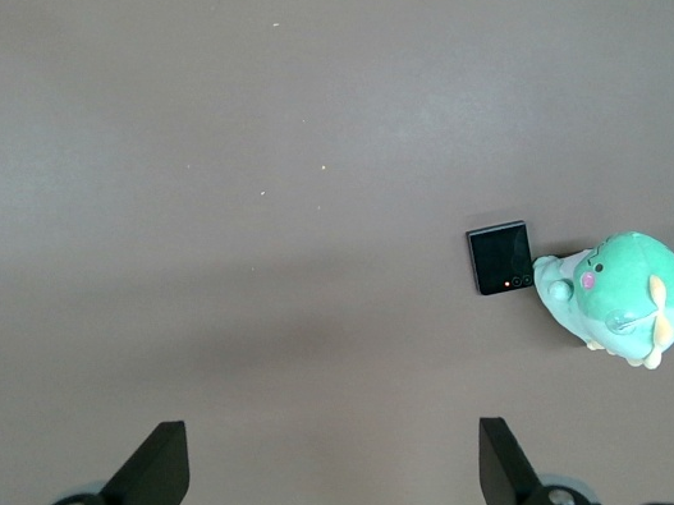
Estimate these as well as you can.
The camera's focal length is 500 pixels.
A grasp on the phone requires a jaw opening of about 7 centimetres.
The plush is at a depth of 46 centimetres.
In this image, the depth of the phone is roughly 62 centimetres.
